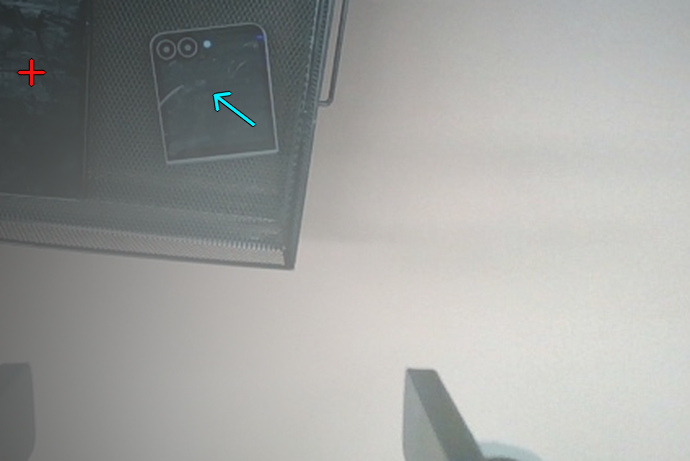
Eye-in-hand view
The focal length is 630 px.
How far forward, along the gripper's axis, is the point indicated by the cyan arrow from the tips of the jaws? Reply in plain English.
The forward offset of the point indicated by the cyan arrow from the gripper's fingertips along the gripper's pointing direction is 233 mm.
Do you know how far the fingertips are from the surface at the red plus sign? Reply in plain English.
From the fingertips, the distance to the surface at the red plus sign comes to 292 mm.
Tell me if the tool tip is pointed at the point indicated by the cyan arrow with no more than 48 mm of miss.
nope
